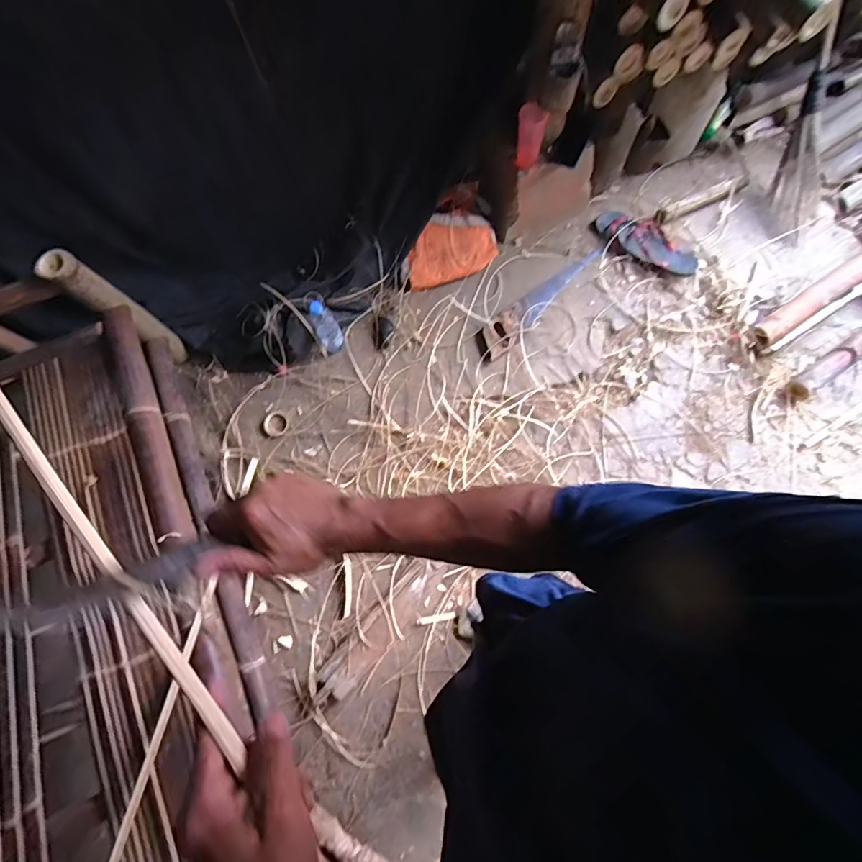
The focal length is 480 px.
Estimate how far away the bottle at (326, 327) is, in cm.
139.8
